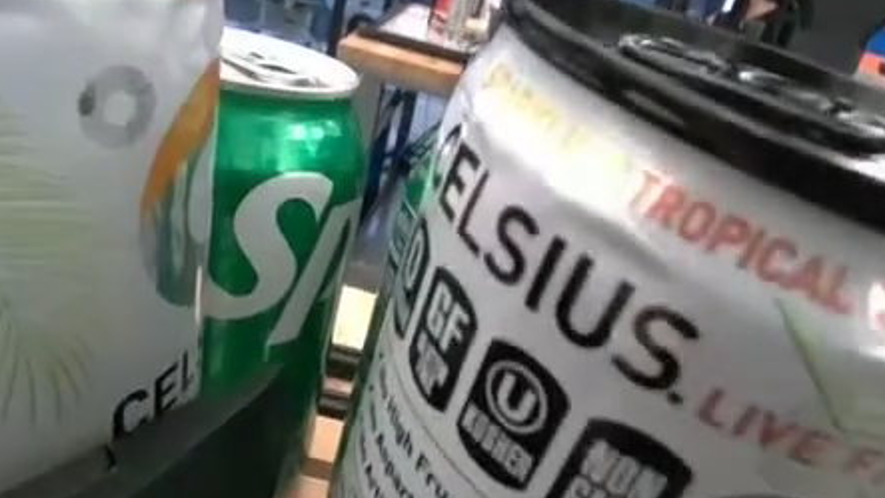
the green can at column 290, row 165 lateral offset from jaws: 4.2 cm to the left
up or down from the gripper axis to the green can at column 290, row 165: up
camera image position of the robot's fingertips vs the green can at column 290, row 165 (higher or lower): lower
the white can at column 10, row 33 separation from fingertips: 8.3 cm
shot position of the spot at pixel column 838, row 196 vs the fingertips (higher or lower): higher
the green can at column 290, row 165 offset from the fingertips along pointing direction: 3.4 cm
